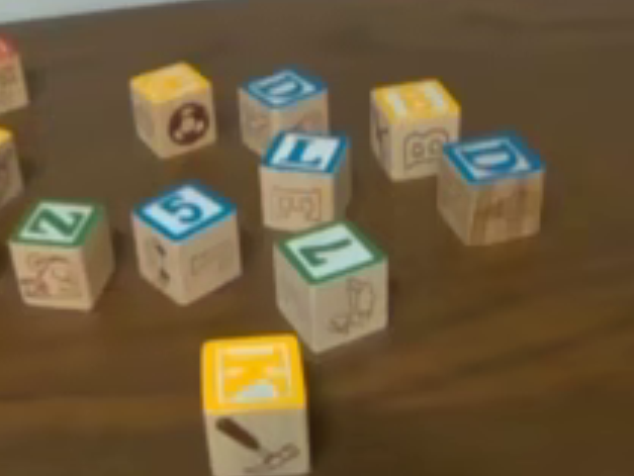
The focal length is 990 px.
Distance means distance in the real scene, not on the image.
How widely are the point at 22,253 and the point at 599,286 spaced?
0.688ft

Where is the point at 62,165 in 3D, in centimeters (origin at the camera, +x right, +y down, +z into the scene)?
(-12.1, -3.4, 45.5)

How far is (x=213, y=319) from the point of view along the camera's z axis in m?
0.366

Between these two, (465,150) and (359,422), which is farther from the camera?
(465,150)

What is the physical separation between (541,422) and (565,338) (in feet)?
0.136

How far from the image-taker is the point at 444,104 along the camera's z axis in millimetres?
430

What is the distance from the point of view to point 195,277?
37.0 centimetres

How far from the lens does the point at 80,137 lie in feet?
1.560

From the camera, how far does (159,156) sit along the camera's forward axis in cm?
45.7

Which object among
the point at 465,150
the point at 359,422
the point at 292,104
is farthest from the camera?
the point at 292,104

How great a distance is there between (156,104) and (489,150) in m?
0.148

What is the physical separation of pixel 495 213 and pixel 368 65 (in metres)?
0.158

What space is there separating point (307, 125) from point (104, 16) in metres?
0.213

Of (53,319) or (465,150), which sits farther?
(465,150)

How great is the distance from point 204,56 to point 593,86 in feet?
0.654

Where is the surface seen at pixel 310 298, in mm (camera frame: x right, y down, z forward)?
(-3, 20, 341)

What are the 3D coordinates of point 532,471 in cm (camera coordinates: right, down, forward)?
(6.1, 6.8, 31.1)

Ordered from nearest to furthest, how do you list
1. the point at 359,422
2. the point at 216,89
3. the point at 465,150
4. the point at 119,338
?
1. the point at 359,422
2. the point at 119,338
3. the point at 465,150
4. the point at 216,89

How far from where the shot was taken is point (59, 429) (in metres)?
0.324

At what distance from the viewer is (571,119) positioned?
1.544 ft

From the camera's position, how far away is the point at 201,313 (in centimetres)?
36.9

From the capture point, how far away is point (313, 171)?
0.390 m
